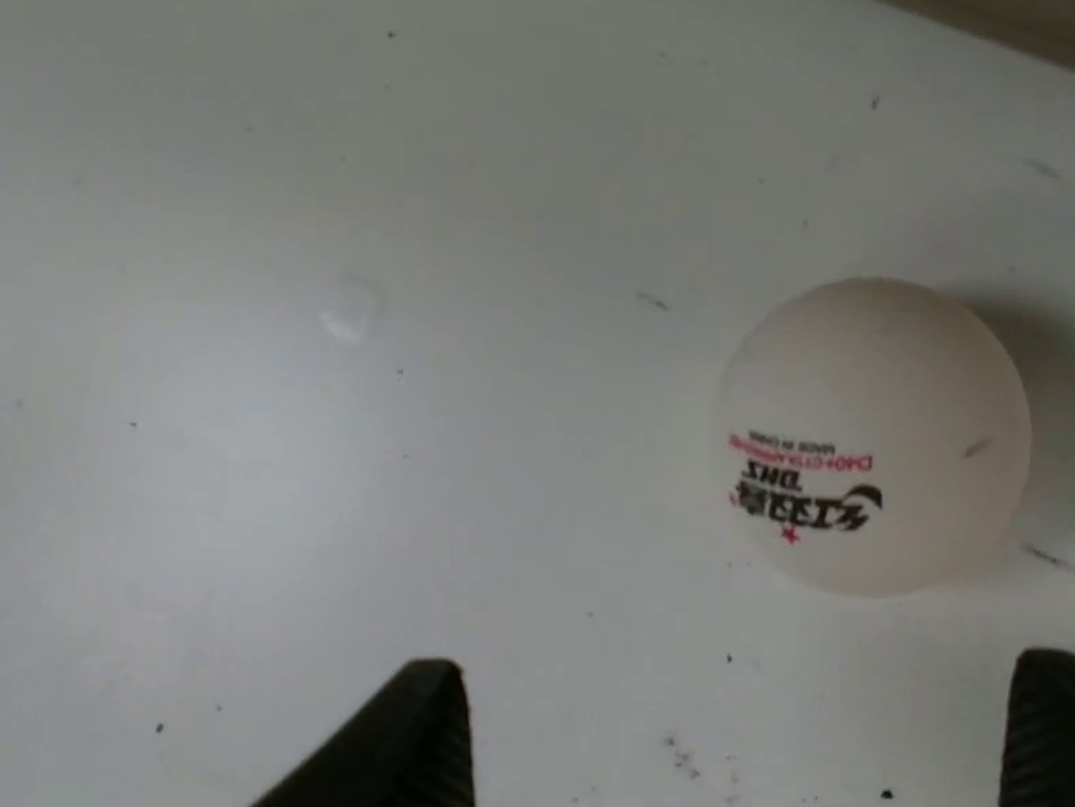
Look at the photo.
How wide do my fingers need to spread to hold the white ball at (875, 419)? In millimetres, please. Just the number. 38
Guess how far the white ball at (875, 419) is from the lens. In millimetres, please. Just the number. 141
